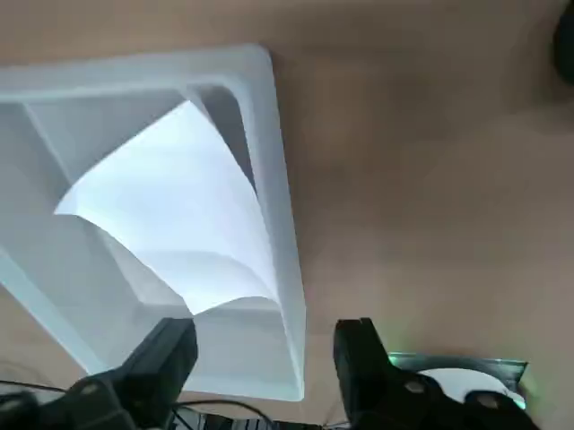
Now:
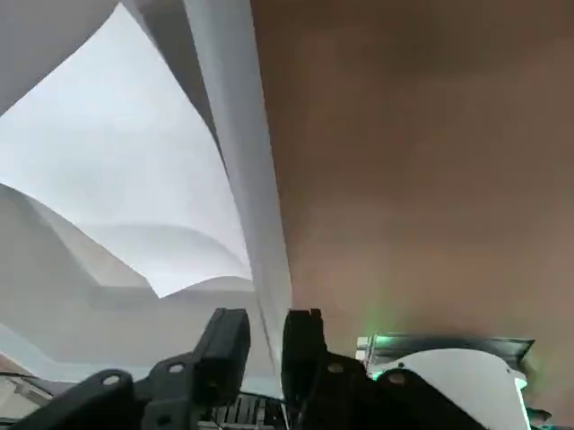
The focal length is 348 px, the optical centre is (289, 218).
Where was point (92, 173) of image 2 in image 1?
[150, 211]
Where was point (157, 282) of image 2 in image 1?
[191, 301]
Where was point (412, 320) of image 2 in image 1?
[412, 340]
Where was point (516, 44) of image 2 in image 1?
[466, 123]
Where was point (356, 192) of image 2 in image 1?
[356, 227]
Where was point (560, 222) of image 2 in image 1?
[526, 254]
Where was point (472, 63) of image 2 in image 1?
[436, 135]
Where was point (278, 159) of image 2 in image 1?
[294, 201]
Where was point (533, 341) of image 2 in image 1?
[526, 364]
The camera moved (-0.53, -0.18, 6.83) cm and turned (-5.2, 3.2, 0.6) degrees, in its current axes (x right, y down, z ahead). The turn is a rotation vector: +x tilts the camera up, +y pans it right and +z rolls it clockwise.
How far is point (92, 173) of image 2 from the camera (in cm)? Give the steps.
Same point in image 1: (150, 211)
Lens distortion: small
Without the rotation = (150, 211) rotated by (5.2, -3.2, -0.6) degrees = (126, 180)
Parallax in x = 126 − 92 = 34 px
Pixels from centre = 126 − 289 = -163 px
Depth = (focal length × move right − pixels from centre × move ahead) / parallax = (348 × (-0.53) − (-163) × 6.83) / 34 = (-184.44 − (-1113.29)) / 34 = 928.85 / 34 = 27.3 cm
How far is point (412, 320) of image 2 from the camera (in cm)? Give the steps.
Same point in image 1: (412, 340)
Lens distortion: small
Without the rotation = (412, 340) rotated by (5.2, -3.2, -0.6) degrees = (389, 303)
Parallax in x = 389 − 412 = -23 px
Pixels from centre = 389 − 289 = 100 px
Depth = (focal length × move right − pixels from centre × move ahead) / parallax = (348 × (-0.53) − 100 × 6.83) / (-23) = (-184.44 − 683) / (-23) = -867.44 / (-23) = 37.7 cm
